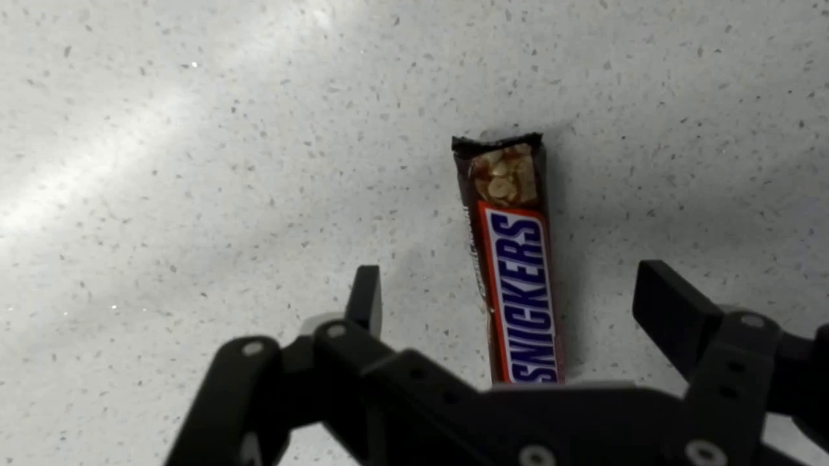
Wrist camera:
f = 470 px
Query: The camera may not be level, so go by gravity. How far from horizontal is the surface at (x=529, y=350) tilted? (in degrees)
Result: Approximately 1°
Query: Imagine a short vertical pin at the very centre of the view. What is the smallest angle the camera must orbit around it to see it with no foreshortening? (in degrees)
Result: Approximately 75°
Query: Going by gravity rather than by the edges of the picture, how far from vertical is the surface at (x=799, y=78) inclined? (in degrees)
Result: Approximately 90°
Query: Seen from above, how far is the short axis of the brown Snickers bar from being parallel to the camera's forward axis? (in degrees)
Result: Approximately 82°
